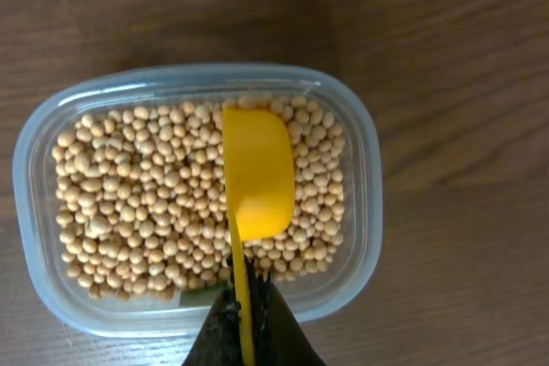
Q: Gripper-frame vertical error to the yellow scoop at (257, 150)? Use a full sentence.
A: The gripper's vertical error to the yellow scoop at (257, 150), expressed in its own frame, is 2.6 cm up.
Q: What is the depth gap between the gripper fingertips and the yellow scoop at (257, 150), along the approach direction only? Use a full sentence.
A: In the gripper's forward direction, the gap from the tips to the yellow scoop at (257, 150) measures 6.9 cm.
Q: The yellow scoop at (257, 150), left or right of the fingertips, and how much? Use a full sentence.
A: Centering the tool tip on the yellow scoop at (257, 150) calls for a sideways translation of 0.8 cm to the right.
